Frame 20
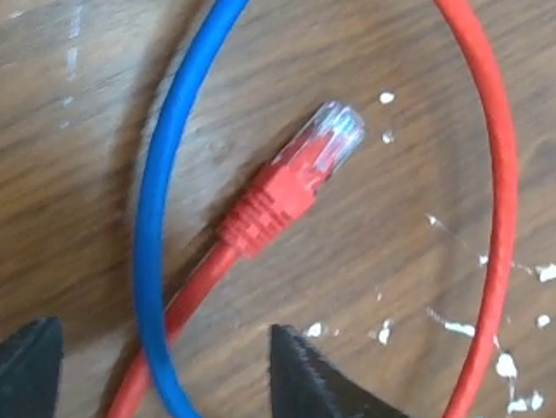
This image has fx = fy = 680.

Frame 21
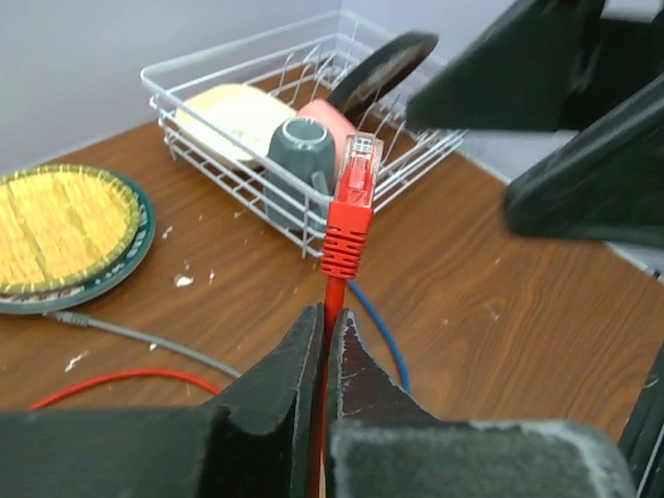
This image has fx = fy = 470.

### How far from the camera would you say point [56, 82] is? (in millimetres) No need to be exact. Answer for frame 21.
around 570 mm

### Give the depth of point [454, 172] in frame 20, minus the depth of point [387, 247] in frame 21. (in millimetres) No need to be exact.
-388 mm

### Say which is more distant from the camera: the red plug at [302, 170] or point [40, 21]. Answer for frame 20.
the red plug at [302, 170]

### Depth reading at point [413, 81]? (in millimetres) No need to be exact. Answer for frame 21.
around 786 mm

